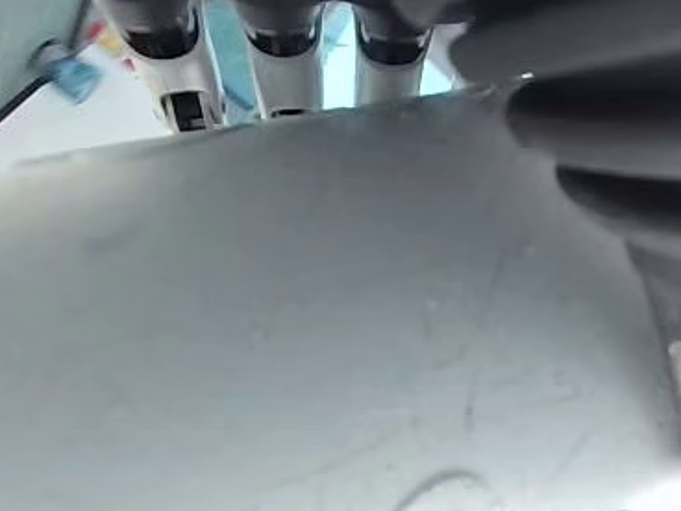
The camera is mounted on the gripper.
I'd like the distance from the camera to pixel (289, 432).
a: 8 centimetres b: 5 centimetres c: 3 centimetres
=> a
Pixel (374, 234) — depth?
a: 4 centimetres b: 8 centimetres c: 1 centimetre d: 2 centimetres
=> b
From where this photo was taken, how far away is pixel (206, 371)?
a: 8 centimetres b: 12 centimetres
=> a
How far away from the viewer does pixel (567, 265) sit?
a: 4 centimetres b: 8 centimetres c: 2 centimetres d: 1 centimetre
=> b
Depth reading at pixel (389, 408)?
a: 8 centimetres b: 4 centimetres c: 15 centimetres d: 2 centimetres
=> a
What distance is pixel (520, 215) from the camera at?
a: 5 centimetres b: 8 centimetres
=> b
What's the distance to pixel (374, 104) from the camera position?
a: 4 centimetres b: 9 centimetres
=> b
